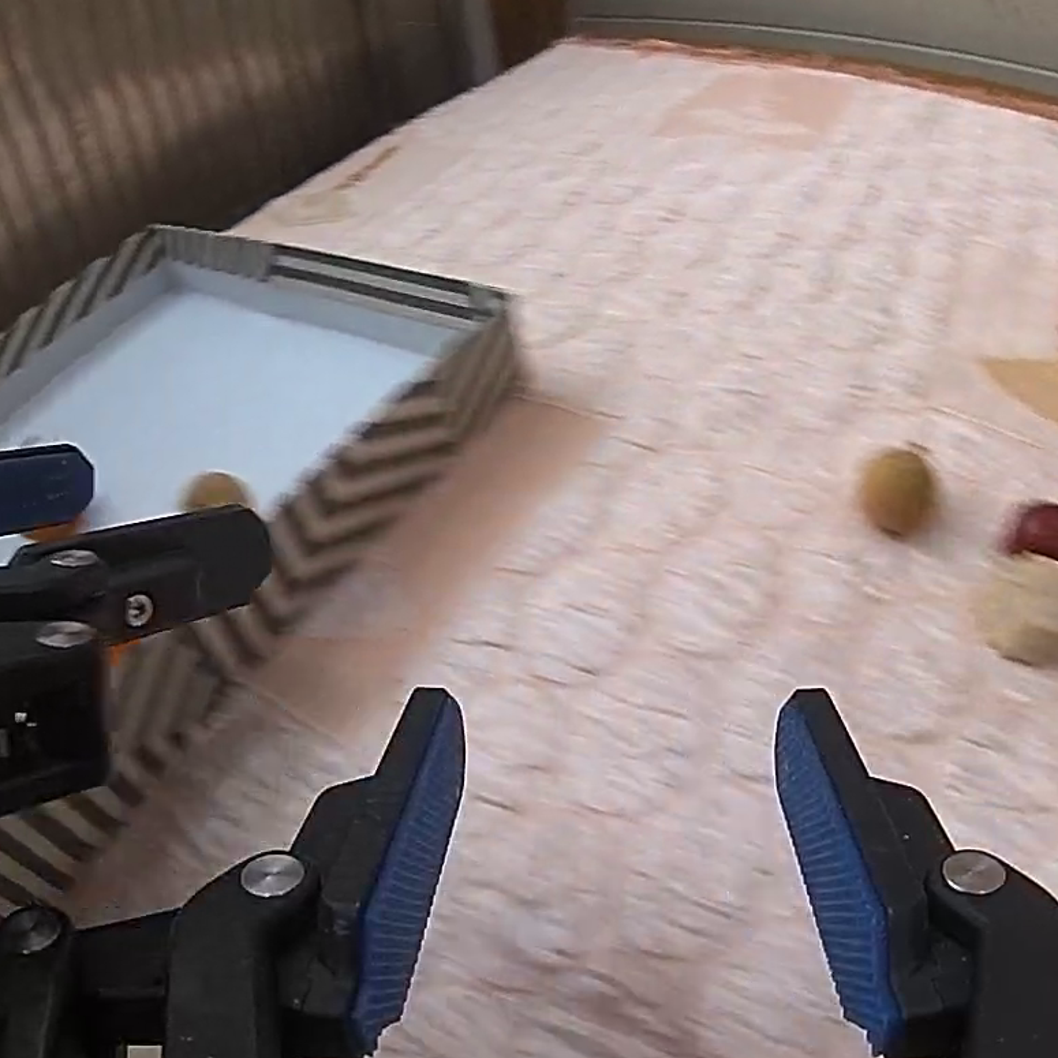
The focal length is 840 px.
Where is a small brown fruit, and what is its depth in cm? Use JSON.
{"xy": [898, 475], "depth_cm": 21.9}
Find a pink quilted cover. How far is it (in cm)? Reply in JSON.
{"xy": [762, 272], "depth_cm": 33.3}
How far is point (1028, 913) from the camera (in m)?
0.067
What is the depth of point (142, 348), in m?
0.336
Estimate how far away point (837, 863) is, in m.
0.085
